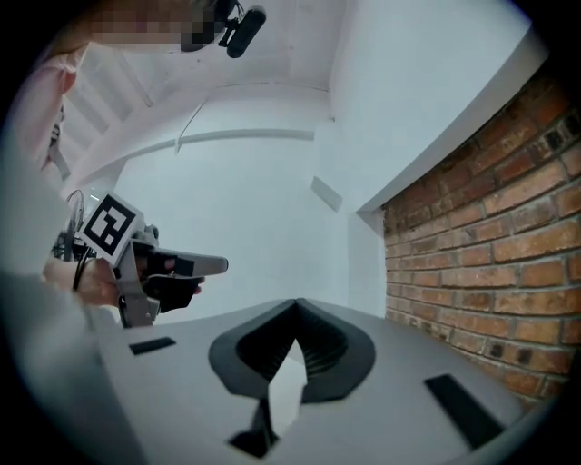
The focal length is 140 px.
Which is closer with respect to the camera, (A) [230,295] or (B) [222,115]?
(A) [230,295]

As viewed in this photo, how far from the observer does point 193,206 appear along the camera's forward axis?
80.9 cm

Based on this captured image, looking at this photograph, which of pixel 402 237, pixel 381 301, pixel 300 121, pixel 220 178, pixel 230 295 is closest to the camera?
pixel 402 237

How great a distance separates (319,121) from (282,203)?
0.846m

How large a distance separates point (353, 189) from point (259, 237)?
0.594 metres

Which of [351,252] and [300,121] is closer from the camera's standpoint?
[351,252]

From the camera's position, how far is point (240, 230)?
787mm

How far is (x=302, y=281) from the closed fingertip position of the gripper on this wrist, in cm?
66.4

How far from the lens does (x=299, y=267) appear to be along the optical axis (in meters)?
0.747

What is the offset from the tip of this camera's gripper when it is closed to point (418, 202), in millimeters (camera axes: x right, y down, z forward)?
(485, -158, 310)

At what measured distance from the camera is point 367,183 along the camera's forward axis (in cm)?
55.8

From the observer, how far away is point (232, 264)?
733 mm

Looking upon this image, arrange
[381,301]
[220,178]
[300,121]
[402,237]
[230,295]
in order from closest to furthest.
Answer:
[402,237] < [381,301] < [230,295] < [220,178] < [300,121]

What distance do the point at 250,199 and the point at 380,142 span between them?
29.93 inches

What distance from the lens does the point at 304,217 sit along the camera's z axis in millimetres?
826

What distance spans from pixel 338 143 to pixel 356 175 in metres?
0.343

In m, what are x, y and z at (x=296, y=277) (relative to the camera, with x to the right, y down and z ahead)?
(0.010, 0.261, 0.733)

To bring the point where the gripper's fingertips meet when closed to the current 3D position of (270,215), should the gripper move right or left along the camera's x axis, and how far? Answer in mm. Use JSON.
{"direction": "left", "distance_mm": 142}

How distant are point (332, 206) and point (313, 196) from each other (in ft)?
0.455

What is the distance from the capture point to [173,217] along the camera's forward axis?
2.570 feet

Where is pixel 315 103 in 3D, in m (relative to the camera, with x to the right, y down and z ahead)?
(0.207, -1.257, 1.073)

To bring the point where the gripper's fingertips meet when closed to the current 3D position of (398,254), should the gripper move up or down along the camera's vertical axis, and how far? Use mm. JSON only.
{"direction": "down", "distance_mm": 55}

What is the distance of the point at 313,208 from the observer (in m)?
0.845

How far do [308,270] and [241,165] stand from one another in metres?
0.848

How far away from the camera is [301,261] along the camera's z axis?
75.8 cm

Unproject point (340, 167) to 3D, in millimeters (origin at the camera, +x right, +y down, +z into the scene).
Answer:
(280, -380, 766)

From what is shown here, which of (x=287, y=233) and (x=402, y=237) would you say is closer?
(x=402, y=237)
